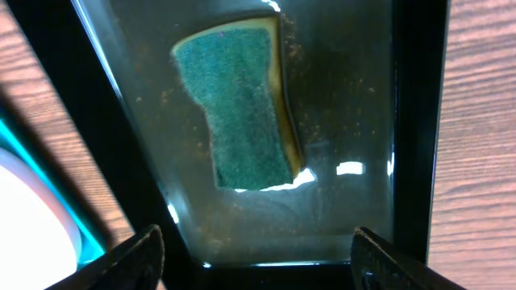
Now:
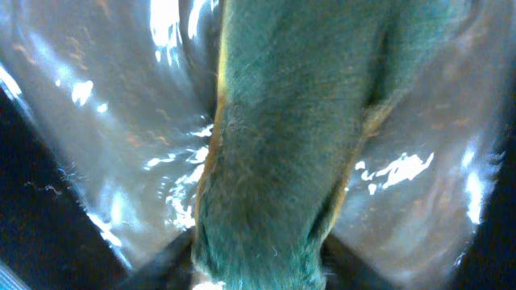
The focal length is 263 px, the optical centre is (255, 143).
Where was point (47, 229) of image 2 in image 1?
[137, 193]
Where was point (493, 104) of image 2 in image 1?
[391, 120]
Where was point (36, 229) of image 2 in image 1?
[133, 191]
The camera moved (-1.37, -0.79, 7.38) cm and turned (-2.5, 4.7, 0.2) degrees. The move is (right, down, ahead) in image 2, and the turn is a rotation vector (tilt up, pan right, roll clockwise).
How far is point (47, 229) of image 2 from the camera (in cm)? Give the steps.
In image 1: (137, 193)
Lens distortion: small
Corrected for the turn = (137, 193) rotated by (2.5, -4.7, -0.2) degrees = (111, 183)
Disparity in x = 111 - 47 = 64 px
Pixels from centre = 111 - 255 = -144 px
Depth = (focal length * move right - pixels from centre * move ahead) / disparity = (263 * (-1.37) - (-144) * 7.38) / 64 = (-360.31 - (-1062.72)) / 64 = 702.41 / 64 = 11.0 cm
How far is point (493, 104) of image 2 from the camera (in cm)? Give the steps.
In image 1: (391, 120)
Lens distortion: small
Corrected for the turn = (391, 120) rotated by (2.5, -4.7, -0.2) degrees = (365, 109)
Disparity in x = 365 - 493 = -128 px
Pixels from centre = 365 - 255 = 110 px
Depth = (focal length * move right - pixels from centre * move ahead) / disparity = (263 * (-1.37) - 110 * 7.38) / (-128) = (-360.31 - 811.8) / (-128) = -1172.11 / (-128) = 9.2 cm
